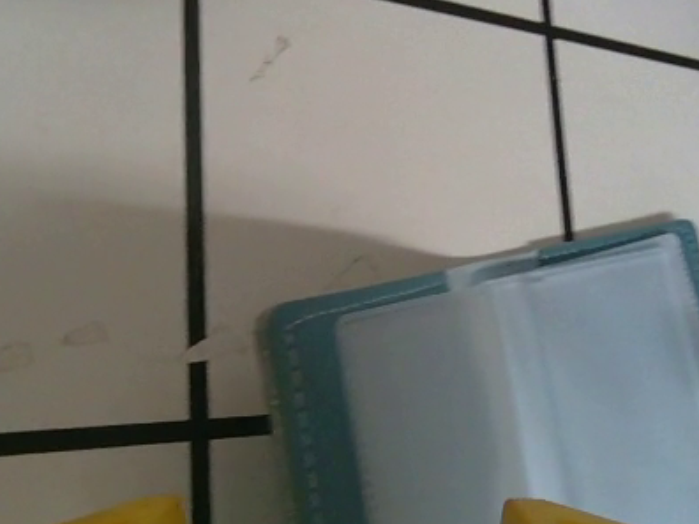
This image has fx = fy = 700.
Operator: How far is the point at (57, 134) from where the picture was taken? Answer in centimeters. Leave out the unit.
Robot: 13.0
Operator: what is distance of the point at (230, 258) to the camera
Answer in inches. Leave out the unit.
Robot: 5.6
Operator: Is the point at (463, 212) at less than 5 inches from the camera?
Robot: no
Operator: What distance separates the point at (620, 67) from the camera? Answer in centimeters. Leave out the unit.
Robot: 20.5
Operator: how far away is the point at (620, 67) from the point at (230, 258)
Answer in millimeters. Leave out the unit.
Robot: 133
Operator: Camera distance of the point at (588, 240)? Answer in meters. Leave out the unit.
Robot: 0.184
